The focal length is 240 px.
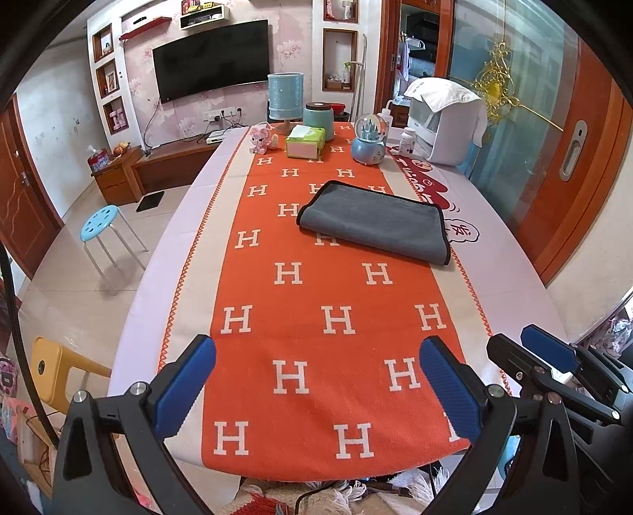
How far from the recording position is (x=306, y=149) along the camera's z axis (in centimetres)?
66.1

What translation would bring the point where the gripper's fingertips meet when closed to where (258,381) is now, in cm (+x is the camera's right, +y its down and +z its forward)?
(-7.2, 11.1, 15.5)

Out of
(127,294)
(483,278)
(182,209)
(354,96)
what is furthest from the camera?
(354,96)

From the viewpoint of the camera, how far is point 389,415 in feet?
0.84

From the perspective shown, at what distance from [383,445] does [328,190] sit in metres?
0.51

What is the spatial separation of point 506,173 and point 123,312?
203.1 cm

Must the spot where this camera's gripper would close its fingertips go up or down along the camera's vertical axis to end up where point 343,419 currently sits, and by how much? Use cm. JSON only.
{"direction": "down", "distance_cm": 14.9}

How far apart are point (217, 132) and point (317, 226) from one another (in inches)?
82.62

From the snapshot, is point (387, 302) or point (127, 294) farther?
point (127, 294)

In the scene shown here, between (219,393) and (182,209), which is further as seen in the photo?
(182,209)

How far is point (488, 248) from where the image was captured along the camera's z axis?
455mm

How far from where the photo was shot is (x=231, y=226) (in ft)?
1.58

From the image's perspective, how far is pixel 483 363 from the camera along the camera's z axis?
0.29 metres

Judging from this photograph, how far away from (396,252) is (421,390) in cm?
24.4

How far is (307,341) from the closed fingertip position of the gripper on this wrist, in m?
0.21

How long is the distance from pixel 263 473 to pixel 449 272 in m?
0.44

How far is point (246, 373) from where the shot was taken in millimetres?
292

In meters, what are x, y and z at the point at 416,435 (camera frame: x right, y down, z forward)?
(0.128, 0.210, 0.234)

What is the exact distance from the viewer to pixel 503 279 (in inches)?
15.66

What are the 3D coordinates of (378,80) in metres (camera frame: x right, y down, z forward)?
(0.452, -1.353, 1.325)

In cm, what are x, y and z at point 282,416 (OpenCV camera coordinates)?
(-4.0, 18.1, 25.6)

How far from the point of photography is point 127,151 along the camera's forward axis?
1.71 meters

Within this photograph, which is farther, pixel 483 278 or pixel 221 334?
pixel 483 278

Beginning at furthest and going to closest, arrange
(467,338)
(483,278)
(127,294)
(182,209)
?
1. (127,294)
2. (182,209)
3. (483,278)
4. (467,338)

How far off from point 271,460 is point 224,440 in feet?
0.21

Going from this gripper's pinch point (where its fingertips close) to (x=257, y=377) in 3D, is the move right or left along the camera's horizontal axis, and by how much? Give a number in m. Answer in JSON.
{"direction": "left", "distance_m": 0.075}

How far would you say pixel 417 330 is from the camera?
1.095ft
